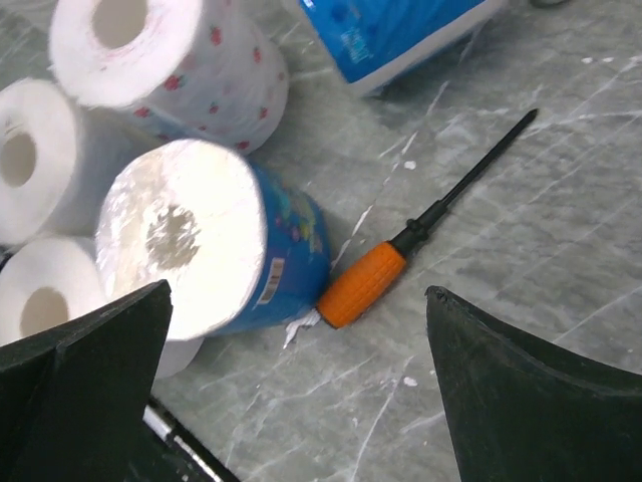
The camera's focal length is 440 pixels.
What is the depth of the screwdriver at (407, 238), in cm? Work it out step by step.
Real size: about 18.6 cm
Endpoints: (325, 321), (536, 109)
Size in pixels = sqrt((536 - 325)^2 + (321 - 109)^2) = 299 px
Depth = focal length * real size / size in pixels = 440 * 18.6 / 299 = 27.4 cm
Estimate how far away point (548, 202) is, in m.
0.263
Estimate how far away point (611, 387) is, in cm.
6.4
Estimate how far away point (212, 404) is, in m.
0.329
